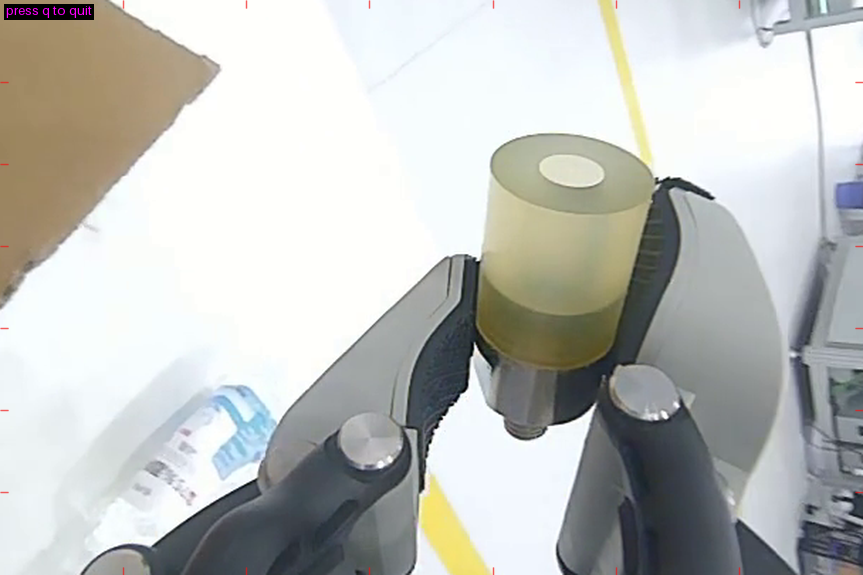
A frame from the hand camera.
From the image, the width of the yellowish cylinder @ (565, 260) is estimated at 2.3 cm.
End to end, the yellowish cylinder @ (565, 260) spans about 3.7 cm.
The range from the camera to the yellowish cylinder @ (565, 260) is 10.0 cm.
